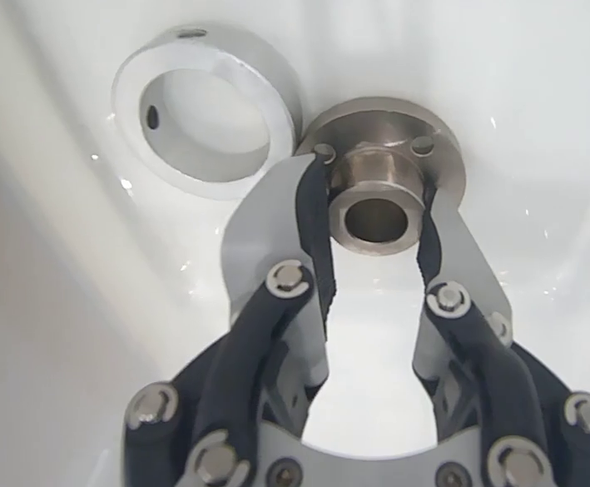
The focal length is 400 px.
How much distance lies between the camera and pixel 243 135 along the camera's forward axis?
0.126m

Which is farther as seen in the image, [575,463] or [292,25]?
[292,25]

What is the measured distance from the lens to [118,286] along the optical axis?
21.0 cm

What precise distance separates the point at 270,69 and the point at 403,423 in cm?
25.2

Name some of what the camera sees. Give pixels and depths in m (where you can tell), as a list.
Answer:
- flanged bushing (381, 162): 0.114 m
- silver ring (205, 122)

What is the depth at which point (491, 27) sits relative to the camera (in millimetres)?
90

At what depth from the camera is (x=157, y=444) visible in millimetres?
76

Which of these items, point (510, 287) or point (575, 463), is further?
point (510, 287)

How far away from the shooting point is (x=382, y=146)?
0.115 meters

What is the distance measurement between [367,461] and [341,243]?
0.075 m

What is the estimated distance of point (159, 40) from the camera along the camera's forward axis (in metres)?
0.107

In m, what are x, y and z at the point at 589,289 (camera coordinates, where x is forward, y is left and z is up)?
(0.149, -0.121, -0.020)

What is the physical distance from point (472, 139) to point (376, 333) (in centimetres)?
11.4

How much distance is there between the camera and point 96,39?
0.386 feet

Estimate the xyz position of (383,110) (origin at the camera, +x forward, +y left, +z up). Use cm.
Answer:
(10.9, -2.5, 3.8)

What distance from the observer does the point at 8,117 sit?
5.75 inches

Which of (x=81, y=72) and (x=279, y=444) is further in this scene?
(x=81, y=72)
